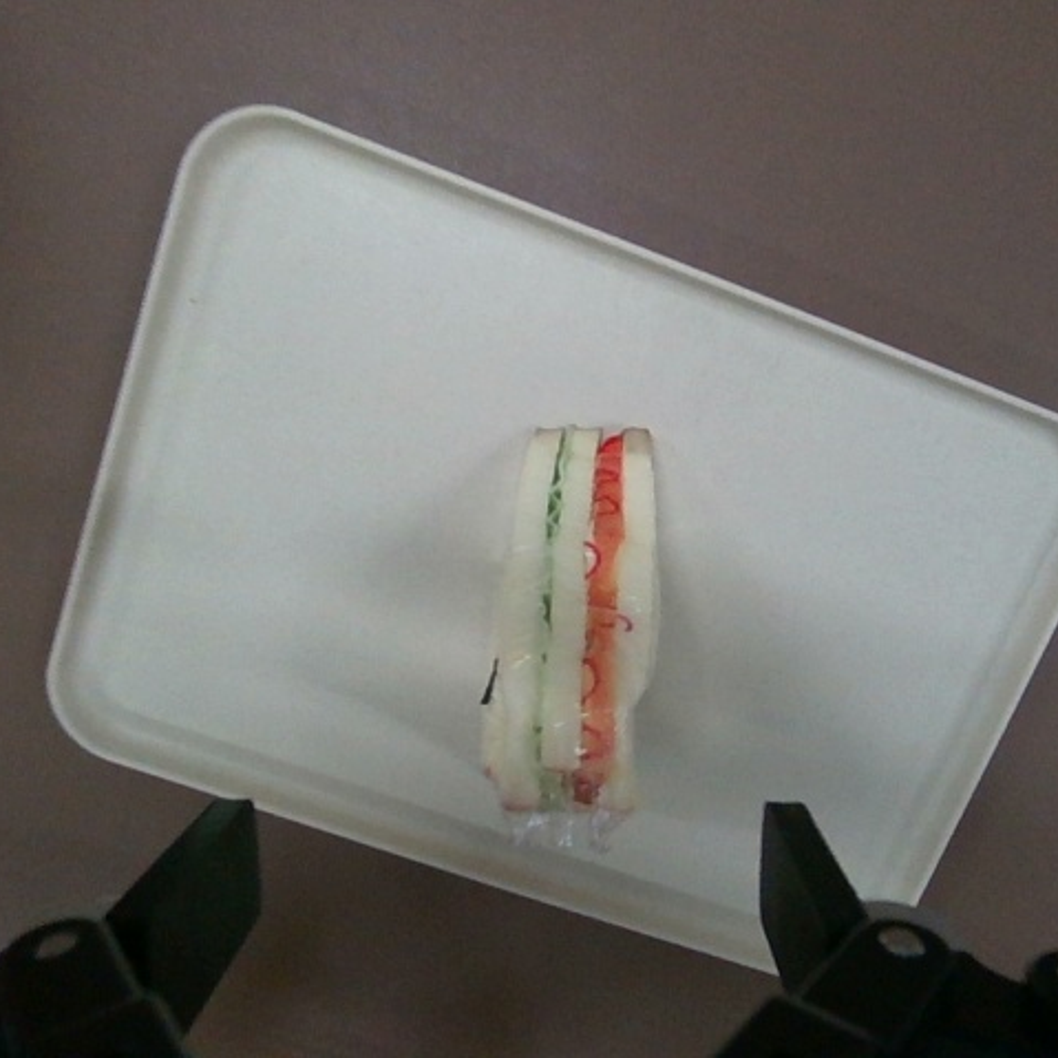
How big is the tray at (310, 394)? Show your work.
Real span ≈ 38.3 cm
Edge pixels: (117, 403), (995, 748)
Apparent span = sqrt((995 - 117)^2 + (748 - 403)^2) = 943 px
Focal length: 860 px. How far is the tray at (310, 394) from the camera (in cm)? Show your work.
Depth = focal length * real span / apparent span = 860 * 38.3 / 943 = 34.9 cm
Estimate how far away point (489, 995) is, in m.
0.385
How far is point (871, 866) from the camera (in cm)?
37.4
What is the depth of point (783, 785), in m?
0.366
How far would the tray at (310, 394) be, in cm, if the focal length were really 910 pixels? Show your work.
Depth = focal length * real span / apparent span = 910 * 38.3 / 943 = 37.0 cm
